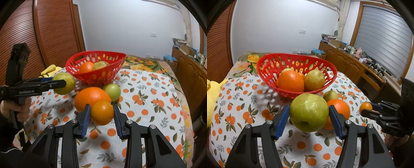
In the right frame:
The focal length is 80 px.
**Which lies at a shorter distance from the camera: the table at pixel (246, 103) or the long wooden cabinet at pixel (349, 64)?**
table

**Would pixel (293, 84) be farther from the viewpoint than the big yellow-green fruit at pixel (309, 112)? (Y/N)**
Y

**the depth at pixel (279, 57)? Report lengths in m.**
0.296

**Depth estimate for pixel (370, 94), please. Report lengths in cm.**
123.7

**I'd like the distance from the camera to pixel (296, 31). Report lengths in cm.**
165.0

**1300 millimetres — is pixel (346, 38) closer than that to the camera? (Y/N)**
N

